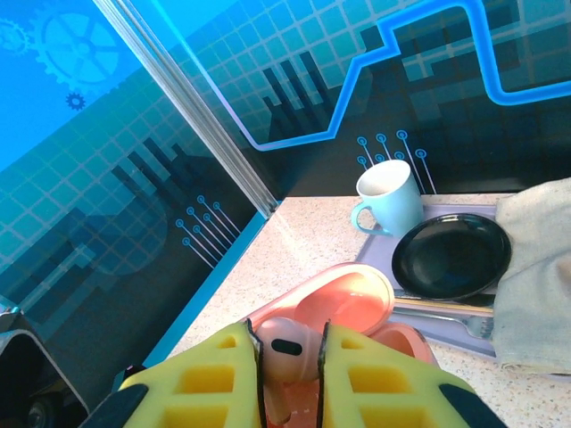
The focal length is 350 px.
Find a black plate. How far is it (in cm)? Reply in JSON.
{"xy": [451, 254], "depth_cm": 47.2}
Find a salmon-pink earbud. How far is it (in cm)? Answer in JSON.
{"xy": [287, 344], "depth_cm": 8.2}
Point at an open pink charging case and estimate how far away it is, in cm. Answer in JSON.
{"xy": [348, 299], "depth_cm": 10.6}
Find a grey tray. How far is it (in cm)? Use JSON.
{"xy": [457, 332], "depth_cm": 40.3}
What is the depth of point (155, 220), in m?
0.718
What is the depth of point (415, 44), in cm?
43.6
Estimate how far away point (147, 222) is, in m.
0.706
